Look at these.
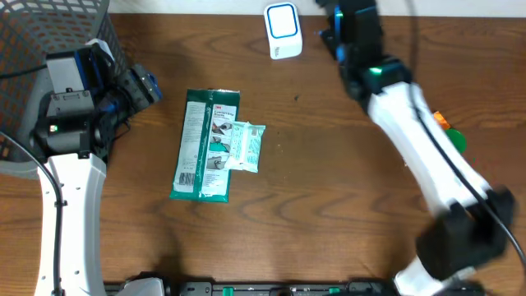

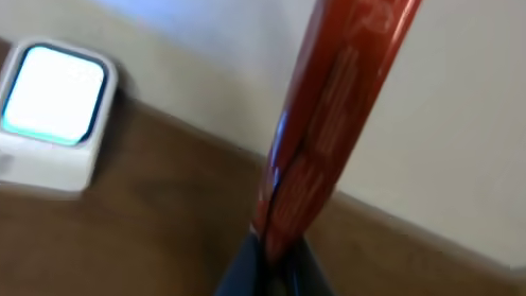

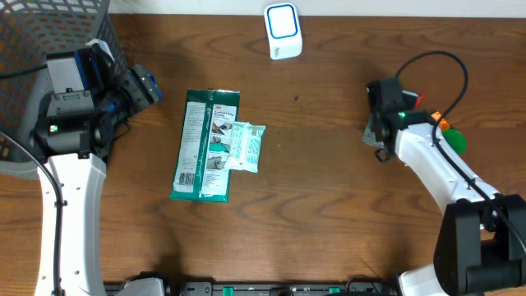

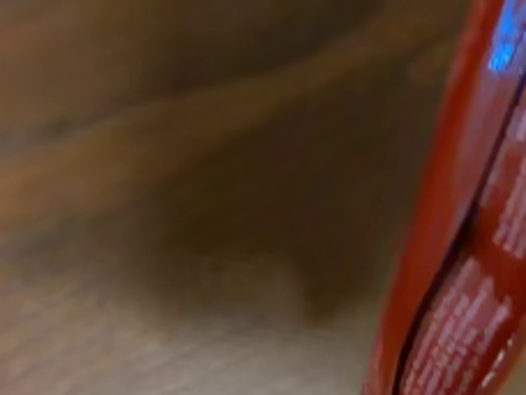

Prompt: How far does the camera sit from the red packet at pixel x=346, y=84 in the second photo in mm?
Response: 67

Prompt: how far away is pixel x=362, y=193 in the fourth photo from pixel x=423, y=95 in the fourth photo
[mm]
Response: 25

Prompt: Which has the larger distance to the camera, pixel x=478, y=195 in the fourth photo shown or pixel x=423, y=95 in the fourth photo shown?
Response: pixel x=423, y=95 in the fourth photo shown

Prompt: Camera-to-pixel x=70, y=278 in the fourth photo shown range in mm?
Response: 162

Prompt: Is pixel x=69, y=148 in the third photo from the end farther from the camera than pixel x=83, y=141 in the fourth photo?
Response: Yes

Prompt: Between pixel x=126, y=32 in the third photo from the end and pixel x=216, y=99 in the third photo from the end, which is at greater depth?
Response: pixel x=216, y=99 in the third photo from the end

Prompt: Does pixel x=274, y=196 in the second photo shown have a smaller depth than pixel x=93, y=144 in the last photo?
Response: Yes

